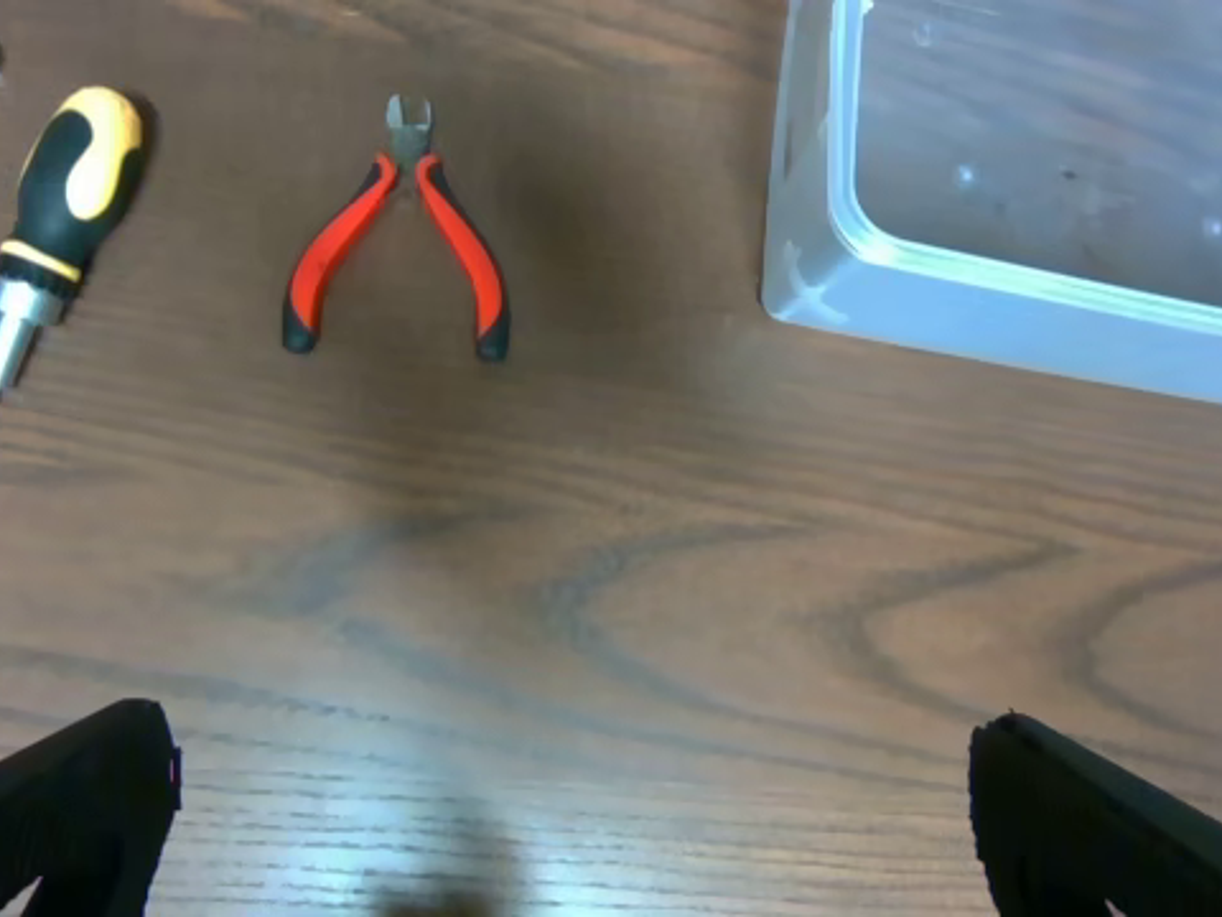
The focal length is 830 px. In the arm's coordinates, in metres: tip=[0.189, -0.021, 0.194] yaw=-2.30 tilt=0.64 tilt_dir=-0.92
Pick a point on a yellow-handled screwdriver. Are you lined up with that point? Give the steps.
Yellow-handled screwdriver: pixel (82, 166)
Where the gripper would land if lowered vertically: (493, 651)
Offset right in the picture ≈ -0.143 m
Offset up in the picture ≈ 0.160 m
Picture right, in the arm's axes = (cos(yaw), sin(yaw)) = (cos(-2.30), sin(-2.30)) = (-0.666, -0.746)
Picture up, in the arm's axes = (-sin(yaw), cos(yaw)) = (0.746, -0.666)
Move = offset right * picture right + offset up * picture up = -0.143 * (-0.666, -0.746) + 0.160 * (0.746, -0.666) = (0.215, 0.000) m
Target = tip + move = (0.189, -0.021) + (0.215, 0.000) = (0.404, -0.021) m
Length of the move = sqrt(0.215^2 + 0.000^2) = 0.215 m
Lined up (within 0.02 m)? 0.215 >= 0.02, so no
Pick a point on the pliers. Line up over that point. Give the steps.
Pliers: pixel (411, 136)
Where the gripper would land if lowered vertically: (493, 651)
Offset right in the picture ≈ -0.037 m
Offset up in the picture ≈ 0.195 m
Picture right, in the arm's axes = (cos(yaw), sin(yaw)) = (cos(-2.30), sin(-2.30)) = (-0.666, -0.746)
Picture up, in the arm's axes = (-sin(yaw), cos(yaw)) = (0.746, -0.666)
Move = offset right * picture right + offset up * picture up = -0.037 * (-0.666, -0.746) + 0.195 * (0.746, -0.666) = (0.170, -0.102) m
Target = tip + move = (0.189, -0.021) + (0.170, -0.102) = (0.359, -0.123) m
Length of the move = sqrt(0.170^2 + (-0.102)^2) = 0.198 m
Lined up to begin with (within 0.02 m)? 0.198 >= 0.02, so no
